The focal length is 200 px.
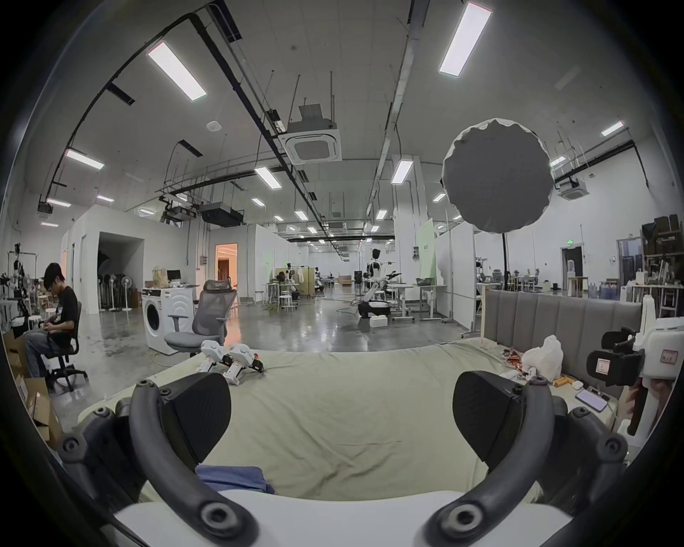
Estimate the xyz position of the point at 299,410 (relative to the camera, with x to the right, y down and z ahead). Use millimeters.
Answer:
(-161, 504, 626)

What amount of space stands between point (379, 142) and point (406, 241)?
3254 mm

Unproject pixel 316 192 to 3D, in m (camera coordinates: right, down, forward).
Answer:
(-1.132, -3.492, 8.170)

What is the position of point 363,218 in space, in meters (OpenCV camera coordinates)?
(0.852, -2.280, 8.131)

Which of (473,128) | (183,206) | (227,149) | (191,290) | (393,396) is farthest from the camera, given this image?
(183,206)

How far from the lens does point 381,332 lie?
333.0 centimetres

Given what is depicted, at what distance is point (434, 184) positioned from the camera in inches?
261.38

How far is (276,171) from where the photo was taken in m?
4.56

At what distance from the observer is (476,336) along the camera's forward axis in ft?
8.15

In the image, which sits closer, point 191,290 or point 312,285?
point 191,290

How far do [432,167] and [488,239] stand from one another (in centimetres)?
466.1

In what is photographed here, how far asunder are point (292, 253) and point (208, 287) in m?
5.98

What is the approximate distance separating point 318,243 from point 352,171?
3158 millimetres

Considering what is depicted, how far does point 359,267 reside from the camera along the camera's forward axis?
305.14 inches

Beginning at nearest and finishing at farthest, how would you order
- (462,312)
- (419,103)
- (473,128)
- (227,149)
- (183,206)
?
(473,128), (462,312), (419,103), (227,149), (183,206)

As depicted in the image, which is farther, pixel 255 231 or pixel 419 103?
pixel 255 231

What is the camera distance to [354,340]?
3.02m

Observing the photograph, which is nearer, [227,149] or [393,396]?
[393,396]

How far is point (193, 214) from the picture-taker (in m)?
6.00

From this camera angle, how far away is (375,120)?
4410 mm

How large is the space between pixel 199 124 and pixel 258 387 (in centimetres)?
651.4

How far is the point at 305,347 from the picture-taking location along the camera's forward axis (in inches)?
109.11

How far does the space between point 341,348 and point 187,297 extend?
7.432ft
